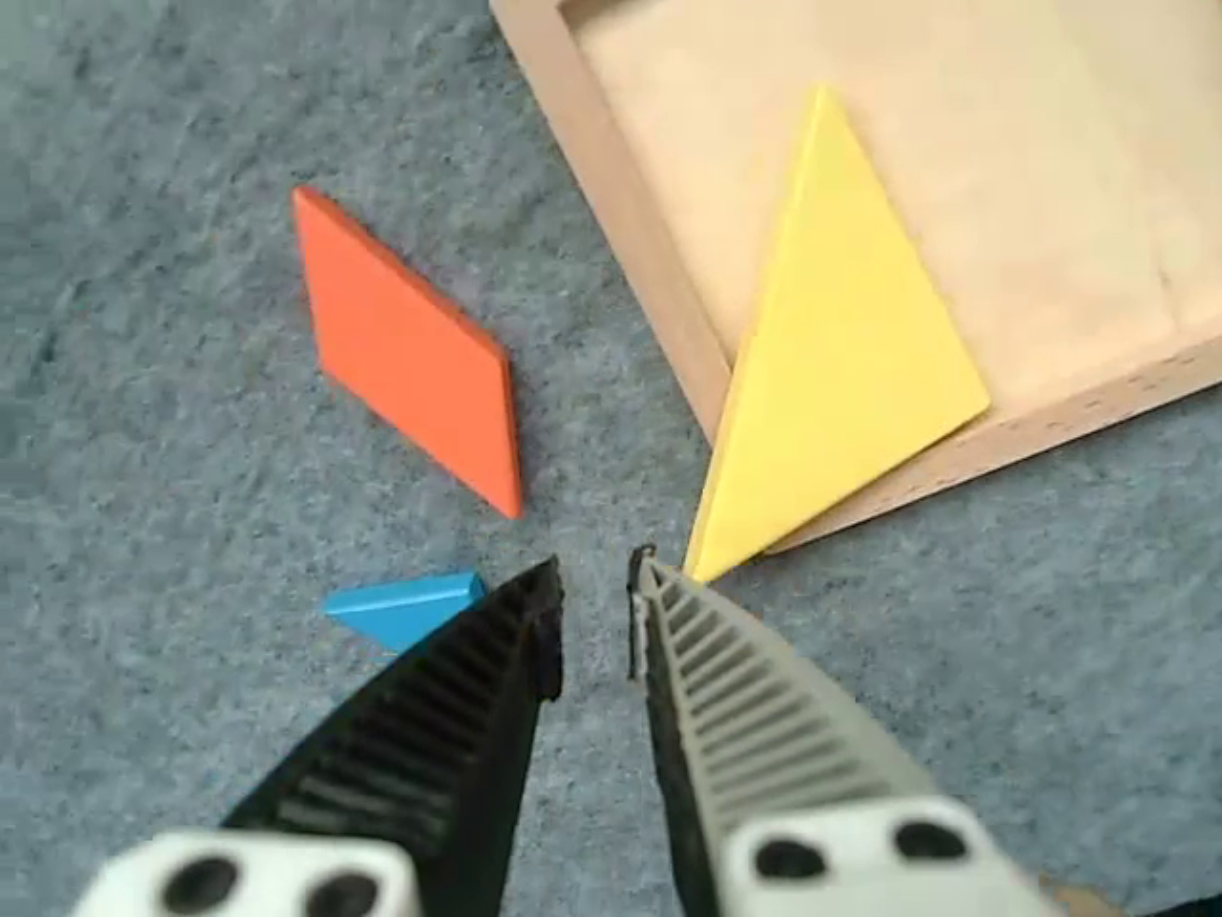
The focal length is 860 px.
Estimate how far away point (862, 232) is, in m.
0.153
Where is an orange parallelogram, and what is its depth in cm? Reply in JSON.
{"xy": [411, 352], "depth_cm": 16.3}
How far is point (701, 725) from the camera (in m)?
0.091
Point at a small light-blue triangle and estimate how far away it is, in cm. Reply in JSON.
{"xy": [405, 608], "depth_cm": 18.5}
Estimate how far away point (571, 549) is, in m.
0.188
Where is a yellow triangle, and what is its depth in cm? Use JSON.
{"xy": [841, 365], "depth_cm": 15.8}
